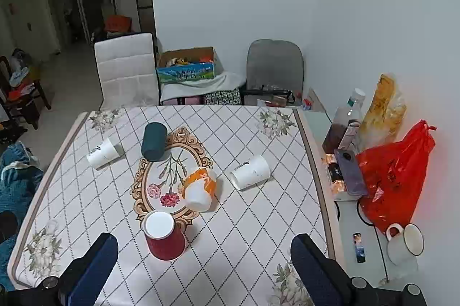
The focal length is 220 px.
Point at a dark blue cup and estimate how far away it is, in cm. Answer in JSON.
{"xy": [154, 141], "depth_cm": 62.8}
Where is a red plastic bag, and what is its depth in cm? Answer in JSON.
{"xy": [392, 180], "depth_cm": 42.9}
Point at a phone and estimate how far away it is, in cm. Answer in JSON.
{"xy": [351, 171], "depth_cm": 53.7}
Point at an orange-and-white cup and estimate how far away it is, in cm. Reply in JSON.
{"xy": [200, 189], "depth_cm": 50.0}
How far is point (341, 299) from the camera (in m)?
0.061
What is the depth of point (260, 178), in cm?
54.5
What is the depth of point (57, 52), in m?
3.494
